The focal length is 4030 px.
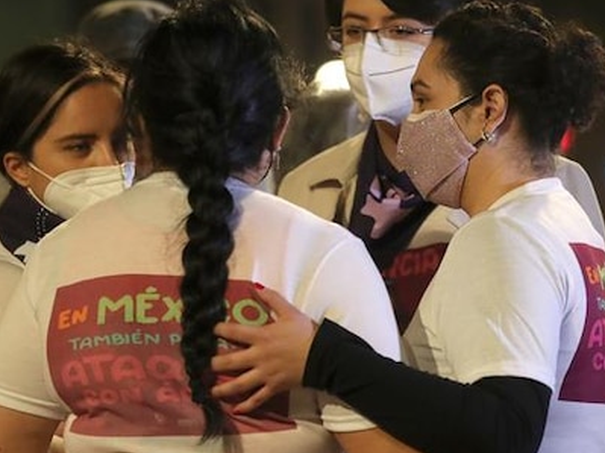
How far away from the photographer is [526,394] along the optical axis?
563 cm

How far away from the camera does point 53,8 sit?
262ft

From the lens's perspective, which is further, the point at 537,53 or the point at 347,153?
the point at 347,153

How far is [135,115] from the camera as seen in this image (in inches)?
231

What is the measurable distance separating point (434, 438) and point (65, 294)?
0.59 meters

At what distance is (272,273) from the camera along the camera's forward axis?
5.60 metres

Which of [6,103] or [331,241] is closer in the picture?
[331,241]

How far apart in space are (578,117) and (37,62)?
1.40 meters

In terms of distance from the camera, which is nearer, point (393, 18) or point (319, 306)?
point (319, 306)

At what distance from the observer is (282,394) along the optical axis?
220 inches

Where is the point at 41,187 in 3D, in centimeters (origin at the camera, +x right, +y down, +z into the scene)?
(-48, -7, 749)

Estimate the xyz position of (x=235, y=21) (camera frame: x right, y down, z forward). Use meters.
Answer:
(-0.10, -0.29, 5.79)

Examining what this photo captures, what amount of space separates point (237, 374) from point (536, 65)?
1.04 metres

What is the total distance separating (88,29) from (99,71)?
96.7 inches

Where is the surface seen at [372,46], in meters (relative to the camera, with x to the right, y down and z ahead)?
(0.14, -0.36, 8.05)

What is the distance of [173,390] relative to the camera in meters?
5.55

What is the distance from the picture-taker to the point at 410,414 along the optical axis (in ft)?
18.1

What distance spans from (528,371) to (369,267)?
0.89 ft

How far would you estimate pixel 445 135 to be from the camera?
20.7 ft

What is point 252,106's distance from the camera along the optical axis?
226 inches

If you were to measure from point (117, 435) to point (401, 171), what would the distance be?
1.75 meters
